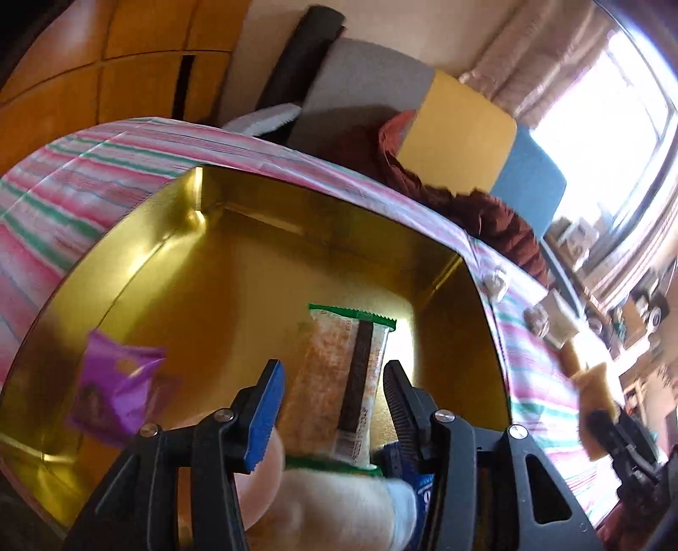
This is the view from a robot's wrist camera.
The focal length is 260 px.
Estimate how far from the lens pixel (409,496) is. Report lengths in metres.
0.087 m

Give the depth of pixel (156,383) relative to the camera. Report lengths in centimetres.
12.2 cm

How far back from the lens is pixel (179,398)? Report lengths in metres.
0.123 m

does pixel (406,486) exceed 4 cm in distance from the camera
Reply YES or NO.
YES

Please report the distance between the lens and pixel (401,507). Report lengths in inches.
3.2 in

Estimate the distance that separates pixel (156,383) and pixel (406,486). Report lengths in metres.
0.146 m

